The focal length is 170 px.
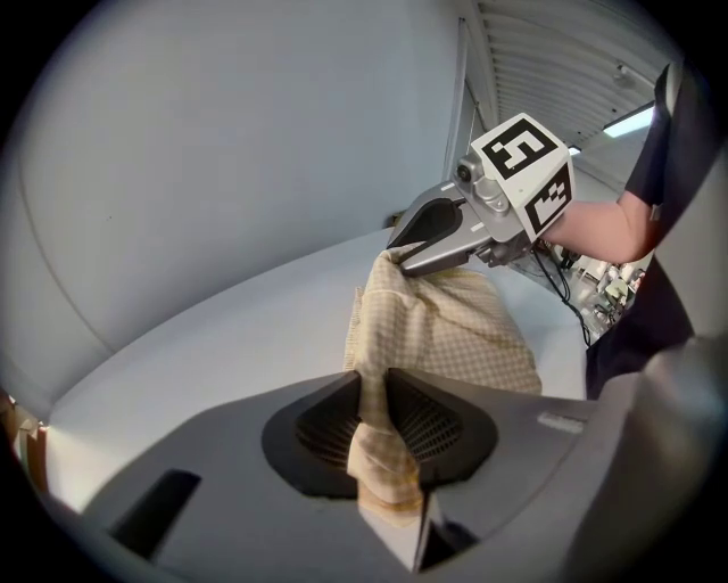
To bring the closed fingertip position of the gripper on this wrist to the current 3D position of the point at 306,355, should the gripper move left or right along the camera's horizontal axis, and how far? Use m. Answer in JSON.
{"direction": "left", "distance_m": 0.085}

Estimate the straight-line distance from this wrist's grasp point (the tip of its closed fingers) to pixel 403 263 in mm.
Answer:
108

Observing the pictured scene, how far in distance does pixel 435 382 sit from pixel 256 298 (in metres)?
0.31

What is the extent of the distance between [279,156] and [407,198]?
2.492 ft

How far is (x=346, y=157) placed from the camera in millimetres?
469

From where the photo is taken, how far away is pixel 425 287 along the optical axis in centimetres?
17.6

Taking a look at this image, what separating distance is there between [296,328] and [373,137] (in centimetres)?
68.5

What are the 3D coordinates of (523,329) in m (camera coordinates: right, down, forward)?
(0.267, 0.071, 0.234)

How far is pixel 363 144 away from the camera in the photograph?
494mm

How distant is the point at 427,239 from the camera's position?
0.682ft

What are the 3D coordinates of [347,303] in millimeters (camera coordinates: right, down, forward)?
(-34, 24, 274)

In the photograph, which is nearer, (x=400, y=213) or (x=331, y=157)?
(x=331, y=157)

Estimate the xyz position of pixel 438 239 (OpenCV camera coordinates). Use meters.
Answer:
(0.069, -0.048, 0.160)

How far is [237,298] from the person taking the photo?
27.8 cm

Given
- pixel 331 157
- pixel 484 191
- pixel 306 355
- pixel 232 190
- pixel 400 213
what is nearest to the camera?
pixel 484 191

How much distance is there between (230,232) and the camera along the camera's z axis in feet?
1.00

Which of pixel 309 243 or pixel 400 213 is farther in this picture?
pixel 400 213

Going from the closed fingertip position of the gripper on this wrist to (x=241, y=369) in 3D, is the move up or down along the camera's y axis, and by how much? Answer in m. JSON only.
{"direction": "down", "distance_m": 0.049}

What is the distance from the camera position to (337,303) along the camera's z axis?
27.3 cm

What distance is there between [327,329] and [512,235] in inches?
9.28

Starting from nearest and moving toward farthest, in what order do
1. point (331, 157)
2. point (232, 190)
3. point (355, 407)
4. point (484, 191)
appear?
point (355, 407) → point (484, 191) → point (232, 190) → point (331, 157)

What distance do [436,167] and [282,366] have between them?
1453mm

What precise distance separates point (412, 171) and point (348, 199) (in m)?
0.52

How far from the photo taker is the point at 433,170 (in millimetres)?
1056

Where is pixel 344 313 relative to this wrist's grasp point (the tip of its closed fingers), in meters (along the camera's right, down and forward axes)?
(-0.046, -0.015, 0.147)

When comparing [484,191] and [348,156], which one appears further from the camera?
[348,156]

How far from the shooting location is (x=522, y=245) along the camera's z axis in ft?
0.43
